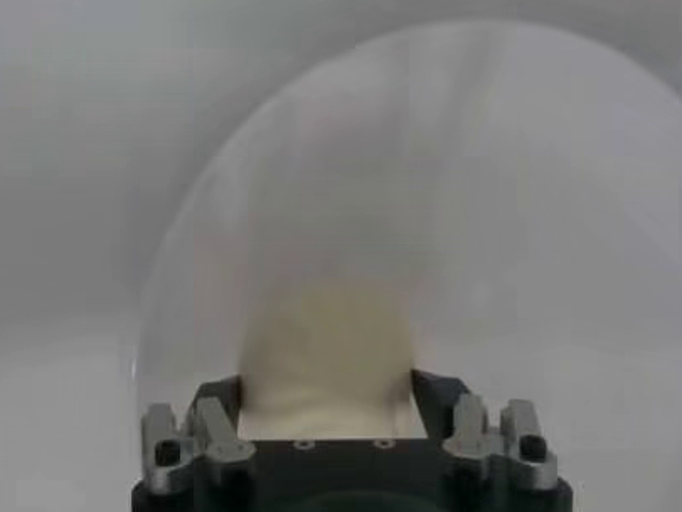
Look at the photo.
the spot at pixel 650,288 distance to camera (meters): 0.29
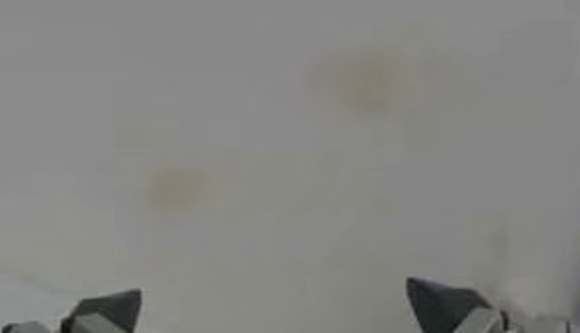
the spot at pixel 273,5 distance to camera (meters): 0.68
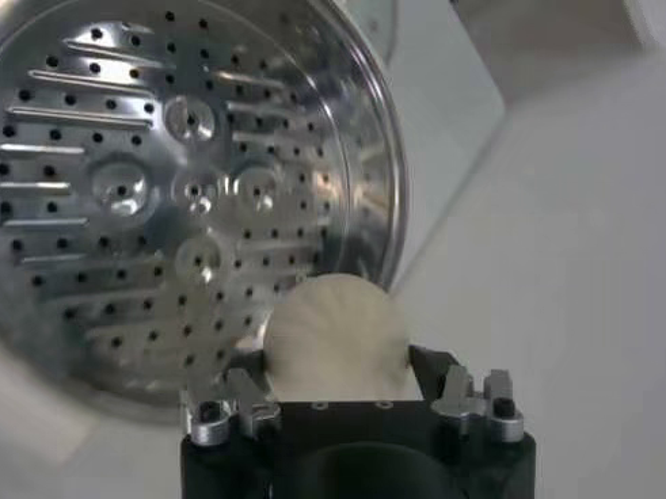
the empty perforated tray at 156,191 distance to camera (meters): 0.31
